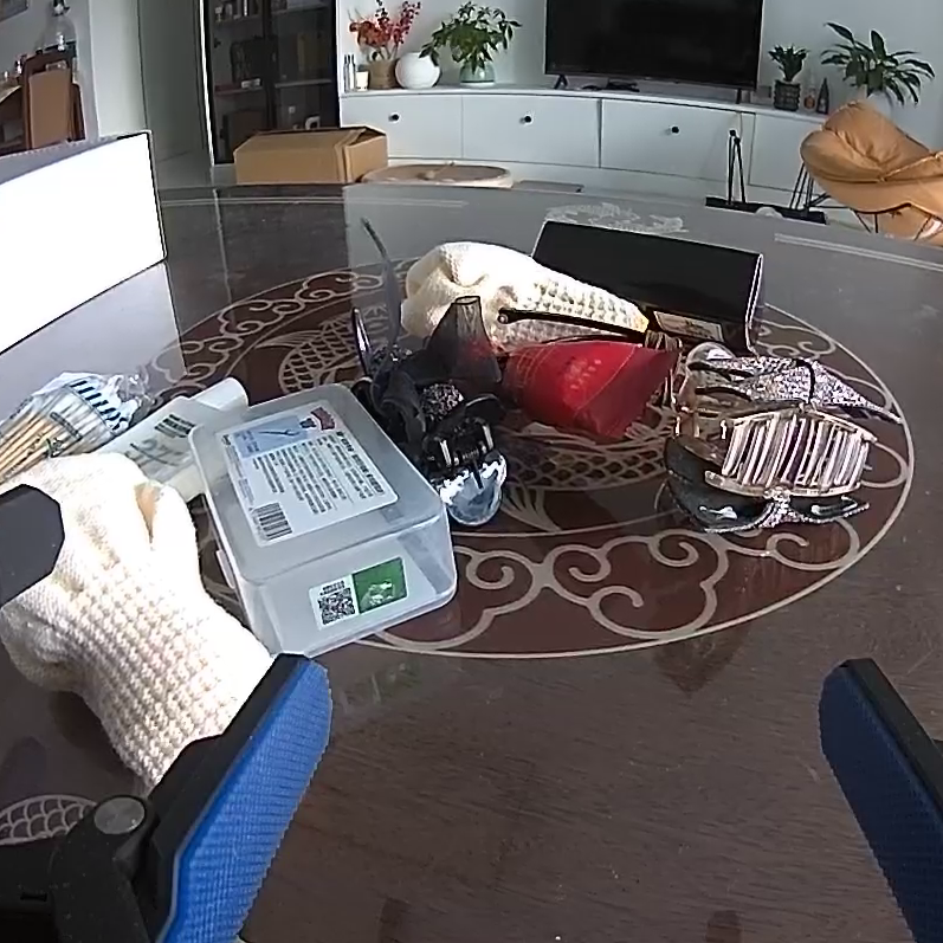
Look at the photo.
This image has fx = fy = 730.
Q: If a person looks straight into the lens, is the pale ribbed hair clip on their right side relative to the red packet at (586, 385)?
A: no
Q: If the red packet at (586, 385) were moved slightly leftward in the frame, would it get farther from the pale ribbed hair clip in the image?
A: yes
